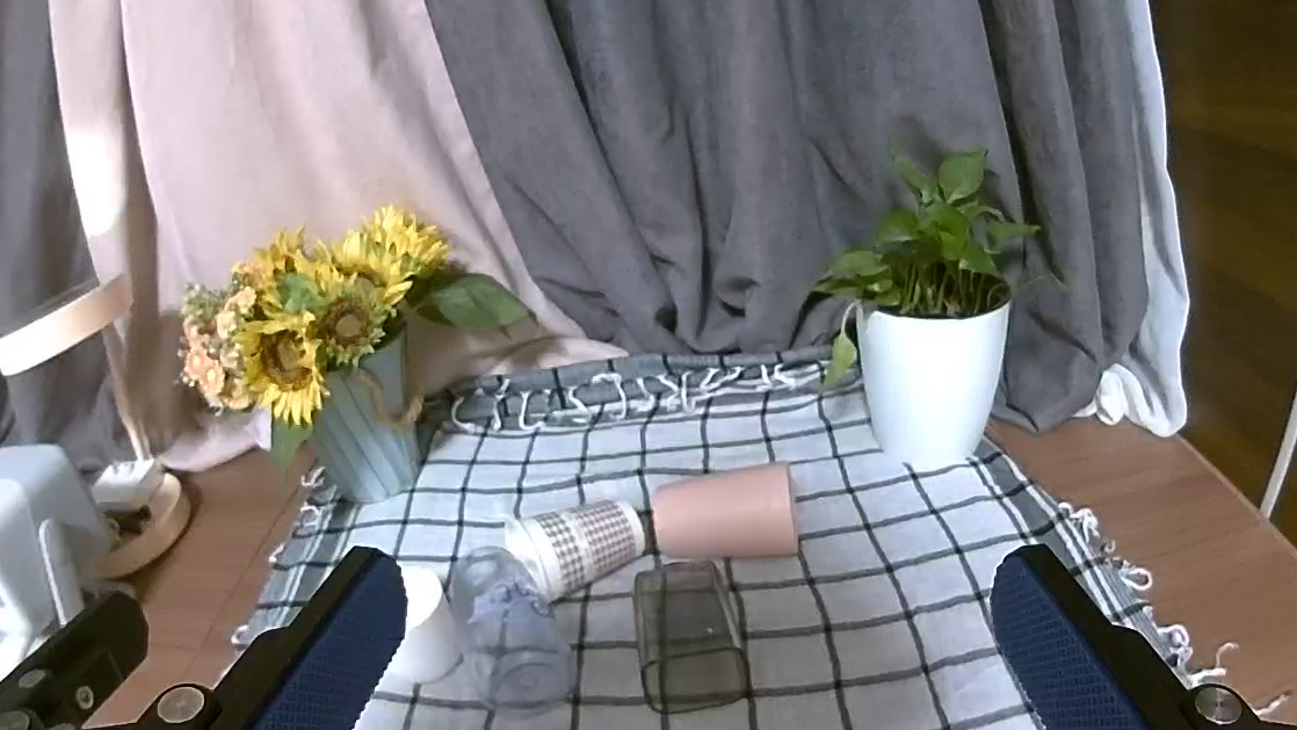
Does a leftward nudge carry the green plant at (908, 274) away from the centre or toward the centre of the image?
Answer: toward the centre
If the robot grabbed at the view's centre and missed the green plant, on which side of the green plant did that attempt land, right or left?
Answer: left
